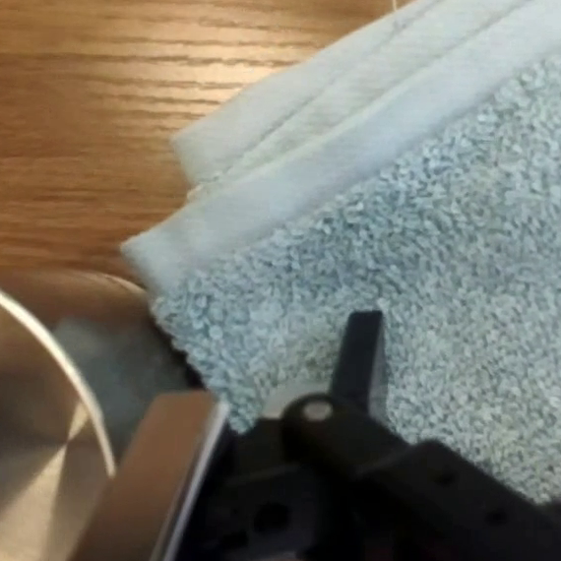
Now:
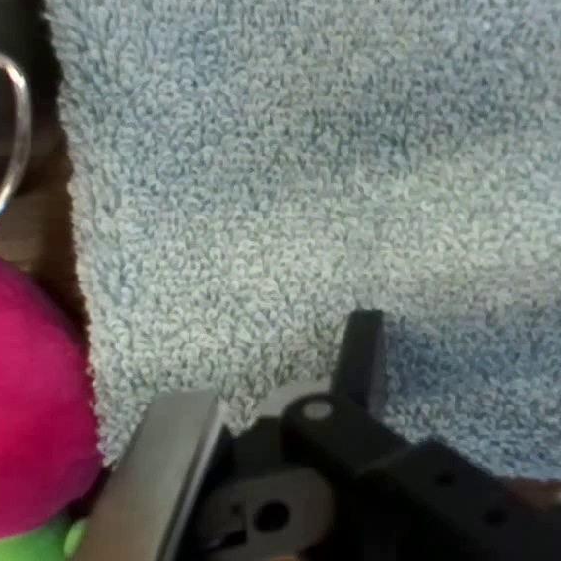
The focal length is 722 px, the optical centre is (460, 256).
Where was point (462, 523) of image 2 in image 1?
on the gripper
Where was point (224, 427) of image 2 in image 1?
on the gripper
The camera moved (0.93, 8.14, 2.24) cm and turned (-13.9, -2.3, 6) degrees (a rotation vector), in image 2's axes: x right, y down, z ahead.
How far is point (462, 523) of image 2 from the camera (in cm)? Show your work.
In image 1: it moves with the camera, so can't triangulate
Estimated depth ≈ 8.2 cm
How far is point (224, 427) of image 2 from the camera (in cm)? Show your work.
In image 1: it moves with the camera, so can't triangulate
Estimated depth ≈ 11.0 cm
